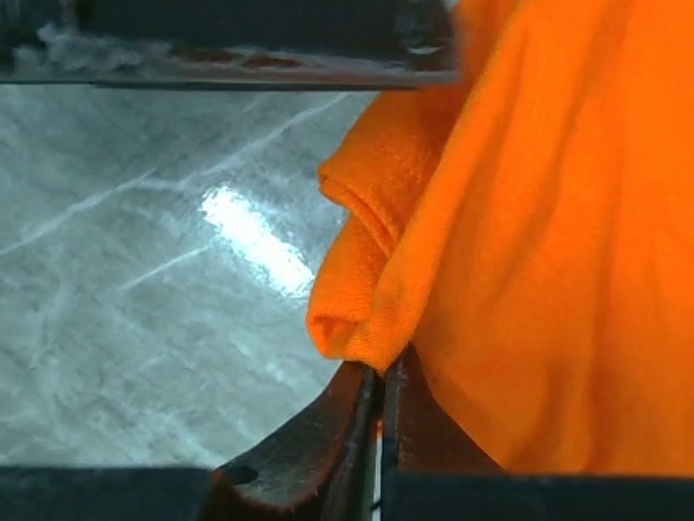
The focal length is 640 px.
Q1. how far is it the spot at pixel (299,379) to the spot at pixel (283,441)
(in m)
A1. approximately 0.127 metres

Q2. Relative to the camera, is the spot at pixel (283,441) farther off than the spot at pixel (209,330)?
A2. no

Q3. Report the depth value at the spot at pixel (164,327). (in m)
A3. approximately 0.223 metres

